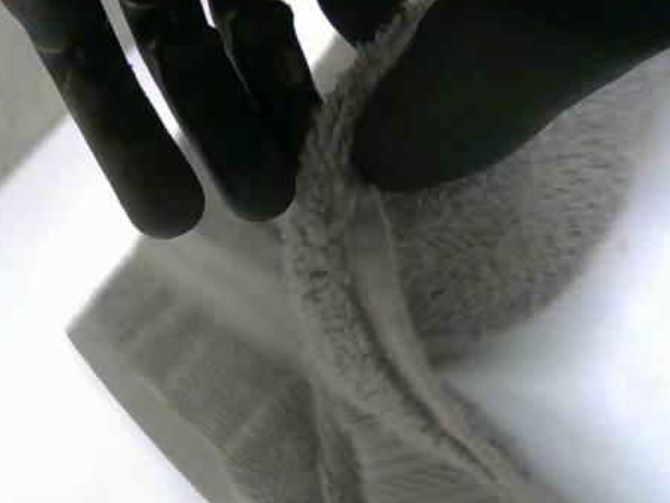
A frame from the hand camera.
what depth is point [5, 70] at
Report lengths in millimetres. 596
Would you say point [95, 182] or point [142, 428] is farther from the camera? point [95, 182]
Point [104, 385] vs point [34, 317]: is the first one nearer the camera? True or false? true
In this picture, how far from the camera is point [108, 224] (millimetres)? 466
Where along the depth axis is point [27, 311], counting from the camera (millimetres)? 456
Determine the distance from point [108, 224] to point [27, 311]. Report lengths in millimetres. 93
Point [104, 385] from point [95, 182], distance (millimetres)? 228
